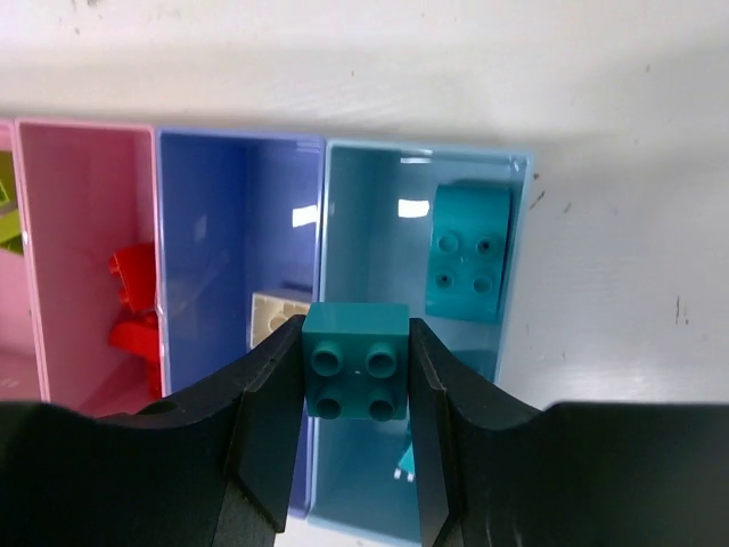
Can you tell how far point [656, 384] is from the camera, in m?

0.223 m

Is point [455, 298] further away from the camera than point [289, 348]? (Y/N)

Y

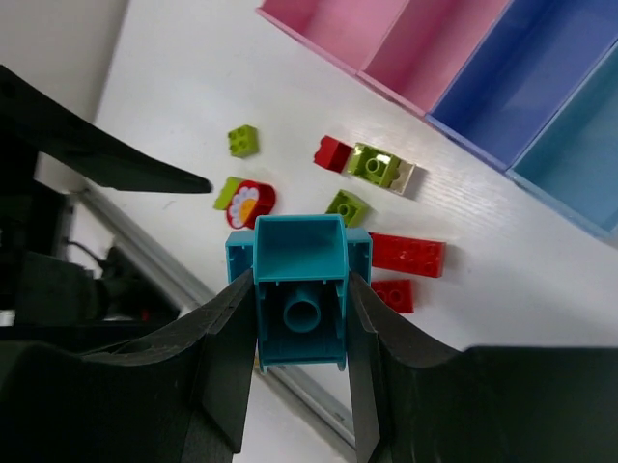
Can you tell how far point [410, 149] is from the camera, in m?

0.374 m

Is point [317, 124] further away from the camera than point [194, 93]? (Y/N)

N

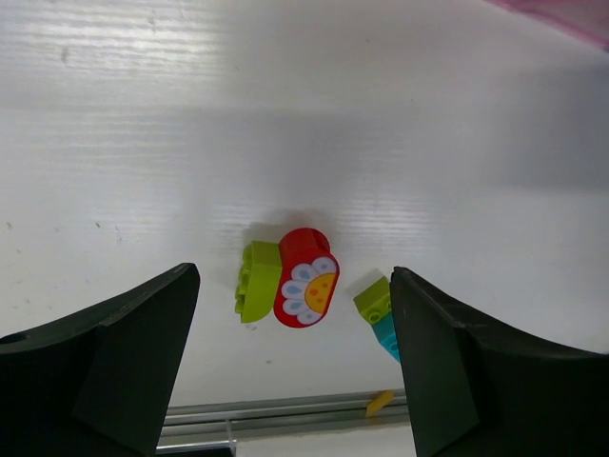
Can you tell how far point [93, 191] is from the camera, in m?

0.229 m

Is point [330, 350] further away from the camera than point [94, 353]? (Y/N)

Y

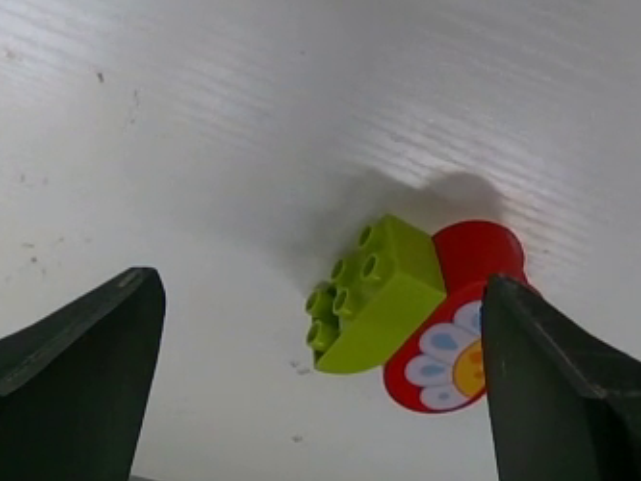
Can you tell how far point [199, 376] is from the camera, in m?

0.292 m

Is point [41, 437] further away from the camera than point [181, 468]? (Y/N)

N

